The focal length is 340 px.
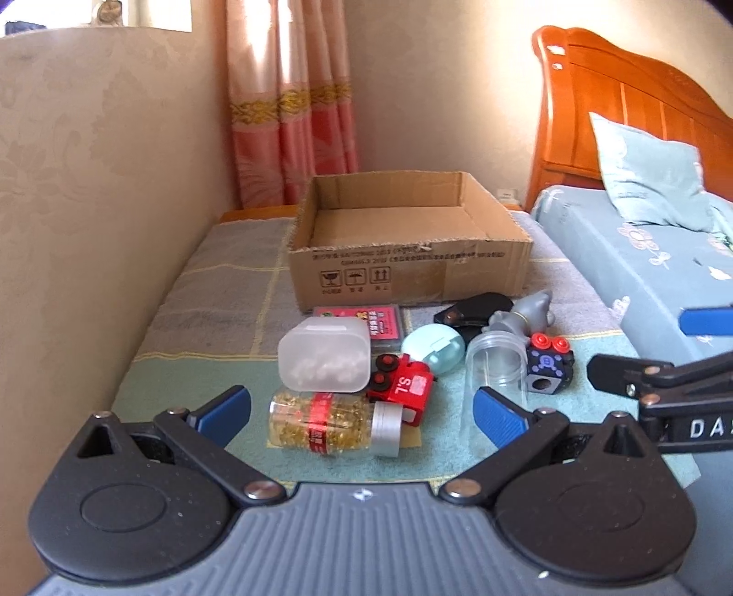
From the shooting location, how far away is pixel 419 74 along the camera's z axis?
91.4 centimetres

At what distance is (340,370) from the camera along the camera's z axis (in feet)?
0.767

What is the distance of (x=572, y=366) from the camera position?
10.04 inches

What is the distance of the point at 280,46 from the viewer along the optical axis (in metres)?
0.458

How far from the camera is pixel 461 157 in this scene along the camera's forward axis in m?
1.089

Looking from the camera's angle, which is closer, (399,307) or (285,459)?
(285,459)

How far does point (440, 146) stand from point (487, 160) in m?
0.186

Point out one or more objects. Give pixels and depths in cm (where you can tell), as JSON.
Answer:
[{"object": "frosted white container", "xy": [325, 358], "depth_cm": 23.6}, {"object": "red toy train", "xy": [403, 385], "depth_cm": 24.8}, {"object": "clear plastic jar", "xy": [497, 367]}, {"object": "mint round case", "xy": [433, 351], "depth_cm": 28.2}, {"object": "open cardboard box", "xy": [408, 271], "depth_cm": 32.4}, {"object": "grey figurine", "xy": [522, 317], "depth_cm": 28.4}]

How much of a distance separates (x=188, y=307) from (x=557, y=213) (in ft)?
3.348

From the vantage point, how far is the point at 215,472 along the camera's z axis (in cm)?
6.3

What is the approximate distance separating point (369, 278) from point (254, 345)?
0.129 m

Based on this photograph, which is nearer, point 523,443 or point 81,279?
point 523,443

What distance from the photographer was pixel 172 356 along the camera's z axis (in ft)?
1.000

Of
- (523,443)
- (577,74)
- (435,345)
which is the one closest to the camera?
(523,443)

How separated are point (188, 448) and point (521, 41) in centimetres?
133.2

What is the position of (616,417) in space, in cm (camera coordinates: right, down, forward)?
(7.6, 3.2, 7.6)

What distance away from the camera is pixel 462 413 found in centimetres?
25.7

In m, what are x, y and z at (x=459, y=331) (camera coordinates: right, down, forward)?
(0.091, 0.021, 0.309)
